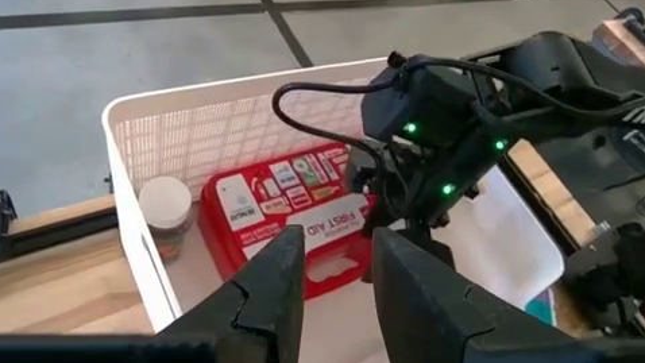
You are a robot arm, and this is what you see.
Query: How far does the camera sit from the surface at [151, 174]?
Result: ~0.44m
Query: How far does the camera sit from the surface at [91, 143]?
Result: ~1.47m
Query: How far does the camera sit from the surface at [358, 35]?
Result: ~2.43m
